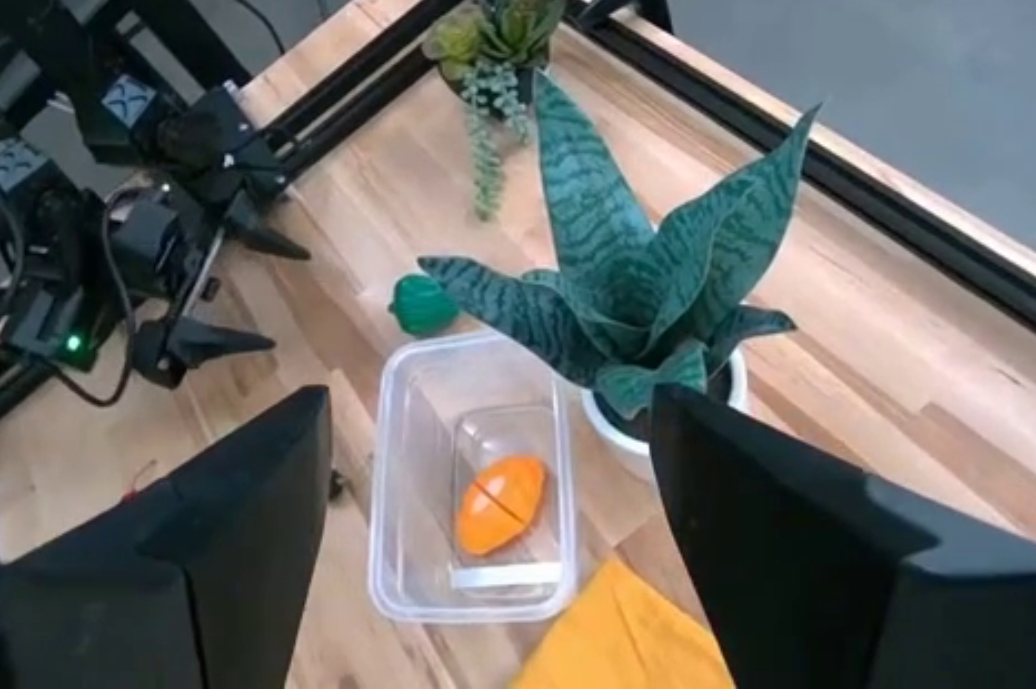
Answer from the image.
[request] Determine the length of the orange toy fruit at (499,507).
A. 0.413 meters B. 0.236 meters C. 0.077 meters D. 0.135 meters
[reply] C.
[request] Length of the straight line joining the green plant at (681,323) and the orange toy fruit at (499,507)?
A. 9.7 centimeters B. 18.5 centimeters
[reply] B.
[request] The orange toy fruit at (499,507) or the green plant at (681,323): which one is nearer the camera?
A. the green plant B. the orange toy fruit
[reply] A.
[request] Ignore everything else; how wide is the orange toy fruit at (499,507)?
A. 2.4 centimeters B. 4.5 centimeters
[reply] B.
